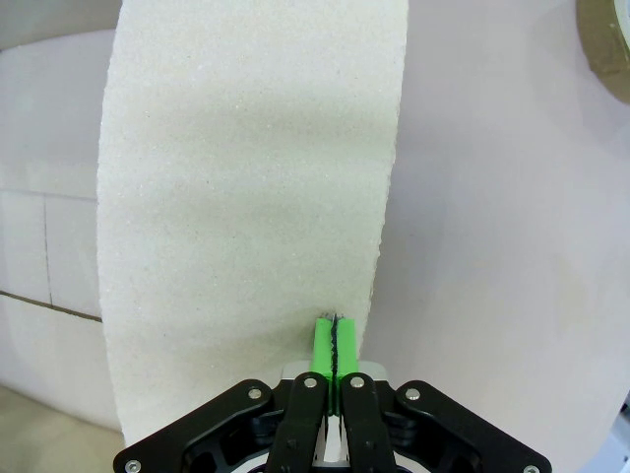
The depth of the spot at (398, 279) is 23.7 cm.
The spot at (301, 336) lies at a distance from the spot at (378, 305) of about 11.1 cm.
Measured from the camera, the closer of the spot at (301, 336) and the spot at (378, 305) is the spot at (301, 336).
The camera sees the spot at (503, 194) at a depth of 22.4 cm.
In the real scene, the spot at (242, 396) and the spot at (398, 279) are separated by 16.2 cm, point to point.
